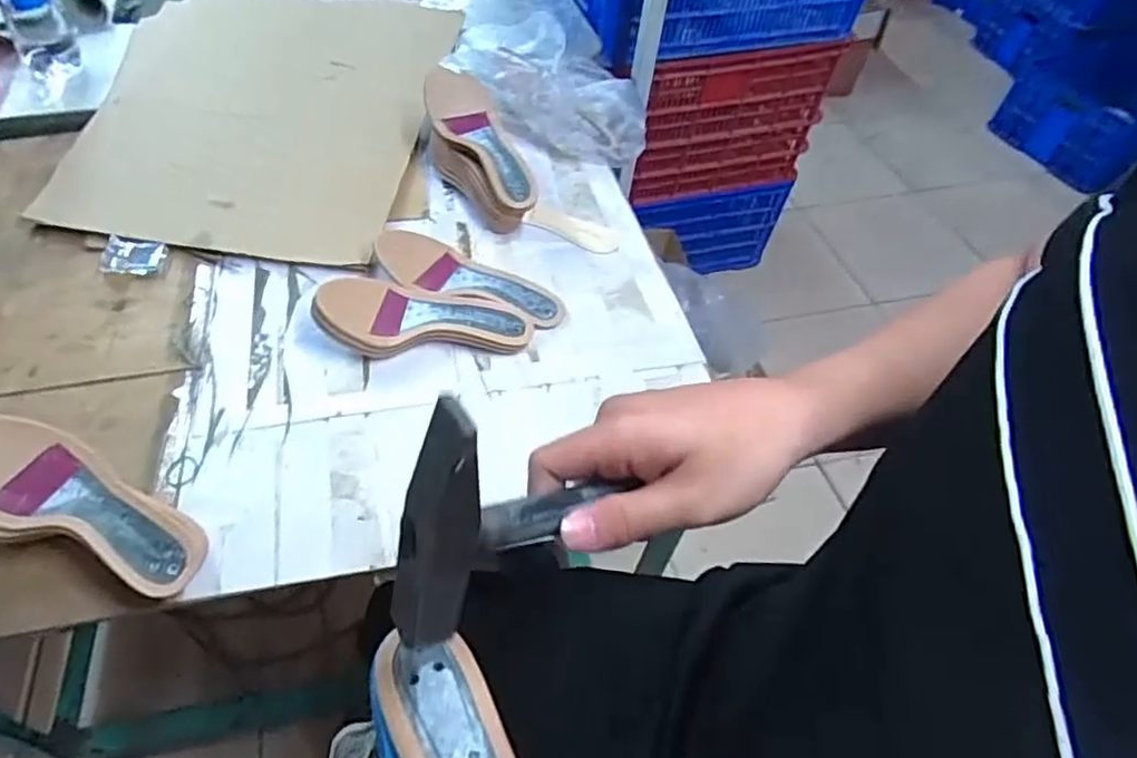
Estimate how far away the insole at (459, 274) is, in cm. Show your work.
Edges: (374, 249), (566, 310)
Physical span ≈ 23.7 cm
Span in pixels = sqrt((566 - 374)^2 + (310 - 249)^2) = 201 px
Focal length ≈ 680 px
Distance from the camera = focal length * physical span / span in pixels = 680 * 23.7 / 201 = 80.2 cm
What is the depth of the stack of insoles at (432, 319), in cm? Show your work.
Edges: (310, 303), (526, 347)
Physical span ≈ 24.2 cm
Span in pixels = sqrt((526 - 310)^2 + (347 - 303)^2) = 220 px
Distance from the camera = focal length * physical span / span in pixels = 680 * 24.2 / 220 = 74.8 cm
